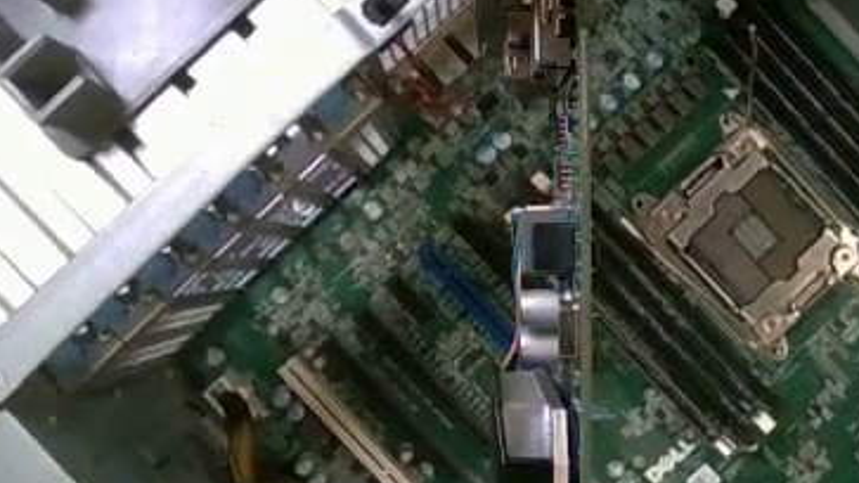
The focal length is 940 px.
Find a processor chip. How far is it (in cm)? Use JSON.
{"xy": [744, 228], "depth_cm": 43.1}
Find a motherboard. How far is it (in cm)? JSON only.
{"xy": [822, 323], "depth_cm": 43.3}
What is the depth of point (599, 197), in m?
0.43
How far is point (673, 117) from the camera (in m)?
0.42
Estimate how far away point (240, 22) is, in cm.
44.8
